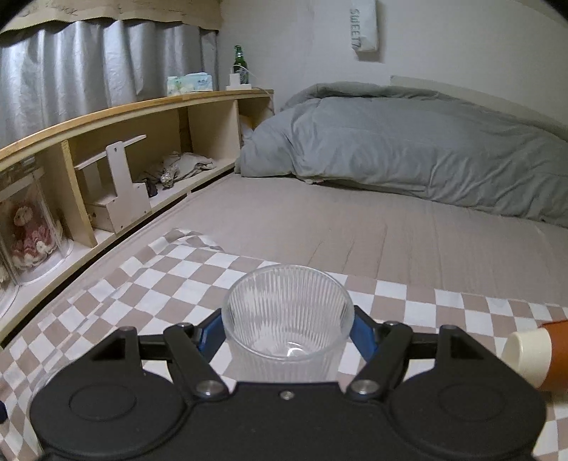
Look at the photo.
From the lens, the green bottle near (240, 64) is about 103.6 centimetres away.
From the lens, the wooden shelf near (107, 149) is about 44.4 centimetres away.
From the lens, the spot at pixel (336, 51) is about 93.3 centimetres away.
From the lens, the spot at pixel (500, 222) is about 61.0 centimetres away.
